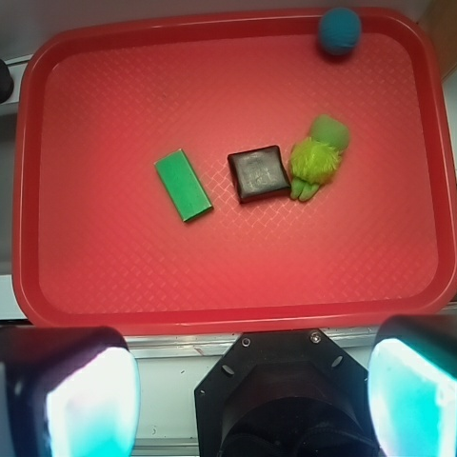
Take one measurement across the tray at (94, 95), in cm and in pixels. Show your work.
True size ≈ 41.0 cm
Opposite edges: (14, 181), (453, 164)
Apparent size = √((453 − 14)² + (181 − 164)²) = 439 px
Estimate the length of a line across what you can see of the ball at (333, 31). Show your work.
True size ≈ 4.1 cm
Opposite edges: (318, 31), (361, 31)
Apparent size = 361 − 318 = 43 px
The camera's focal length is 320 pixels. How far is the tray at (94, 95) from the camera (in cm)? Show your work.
Distance from the camera = focal length × true size ÷ apparent size = 320 × 41.0 ÷ 439 = 29.9 cm
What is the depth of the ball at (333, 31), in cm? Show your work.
Distance from the camera = focal length × true size ÷ apparent size = 320 × 4.1 ÷ 43 = 30.5 cm
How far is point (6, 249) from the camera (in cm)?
29.7
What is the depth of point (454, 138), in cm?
30.1
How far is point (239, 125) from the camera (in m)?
0.300
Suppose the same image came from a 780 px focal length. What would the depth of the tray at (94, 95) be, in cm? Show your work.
Distance from the camera = focal length × true size ÷ apparent size = 780 × 41.0 ÷ 439 = 72.8 cm
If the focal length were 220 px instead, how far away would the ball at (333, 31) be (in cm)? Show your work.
Distance from the camera = focal length × true size ÷ apparent size = 220 × 4.1 ÷ 43 = 21.0 cm
